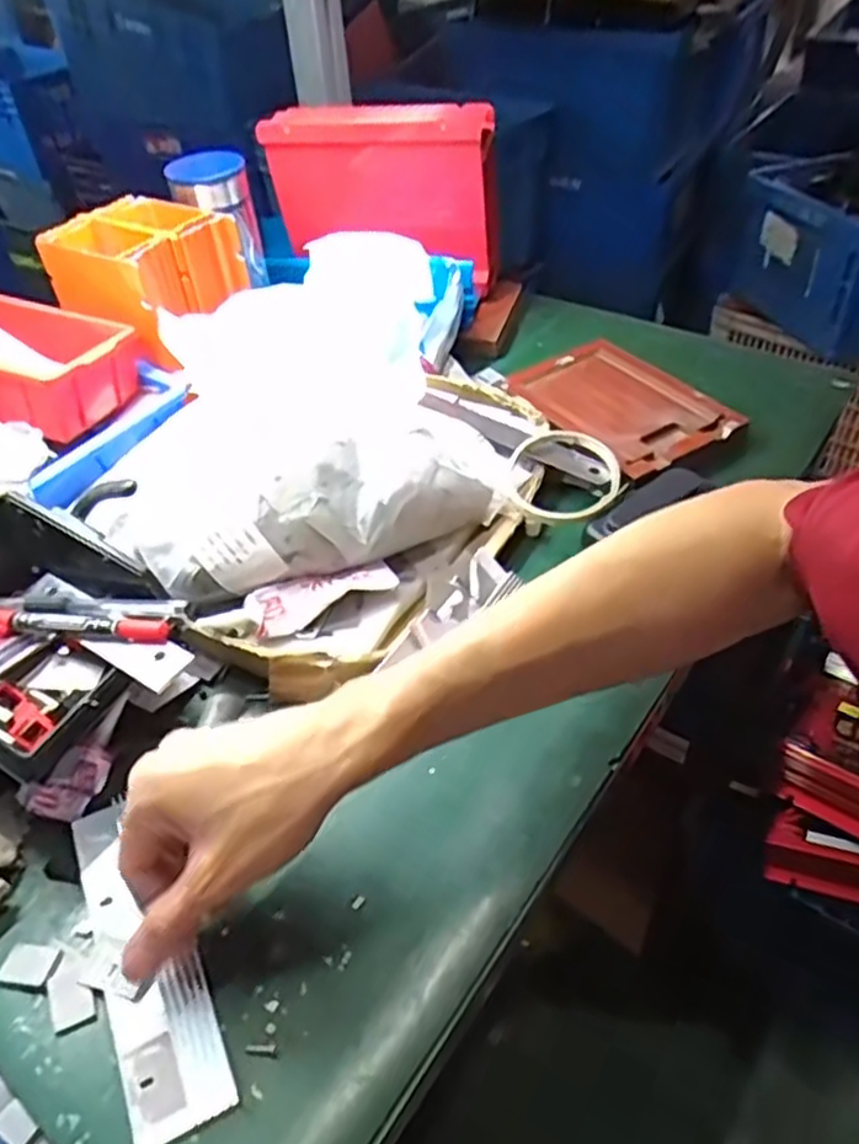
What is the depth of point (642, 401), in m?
0.648
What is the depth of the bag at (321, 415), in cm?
57.7
